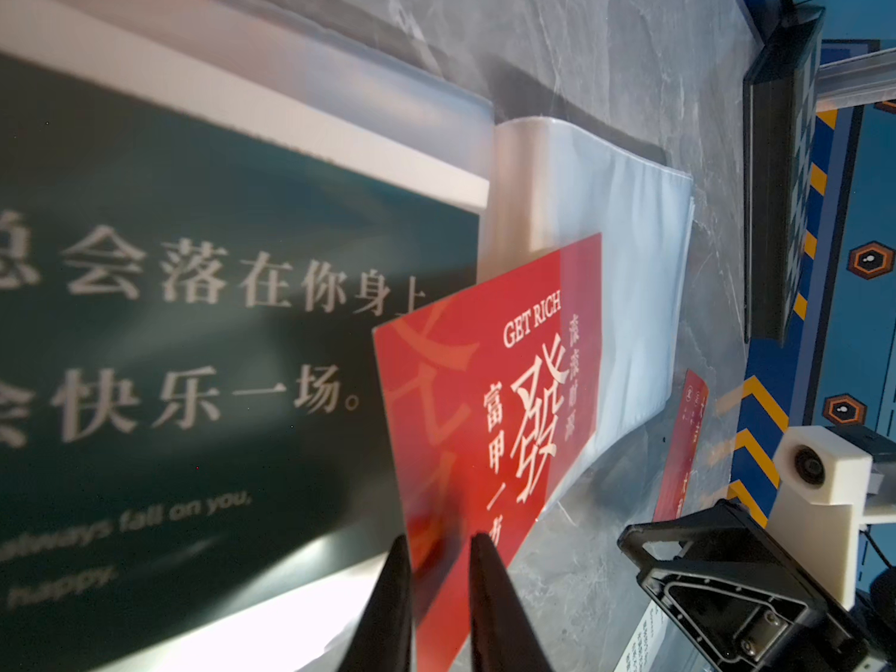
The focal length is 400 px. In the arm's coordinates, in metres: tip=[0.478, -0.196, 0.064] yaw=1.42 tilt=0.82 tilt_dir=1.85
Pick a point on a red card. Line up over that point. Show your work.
Red card: pixel (488, 362)
Spot straight below the gripper: (435, 547)
Error right in the picture ≈ 0.026 m
Error up in the picture ≈ 0.037 m
Picture right, in the arm's axes = (cos(yaw), sin(yaw)) = (cos(1.42), sin(1.42)) = (0.150, 0.989)
Picture up, in the arm's axes = (-sin(yaw), cos(yaw)) = (-0.989, 0.150)
Move = error right × picture right + error up × picture up = 0.026 × (0.150, 0.989) + 0.037 × (-0.989, 0.150) = (-0.033, 0.031) m
Goal = tip + move = (0.478, -0.196) + (-0.033, 0.031) = (0.445, -0.165) m
Length of the move = √((-0.033)² + 0.031²) = 0.045 m
Lined up already (within 0.02 m)? 0.045 ≥ 0.02, so no
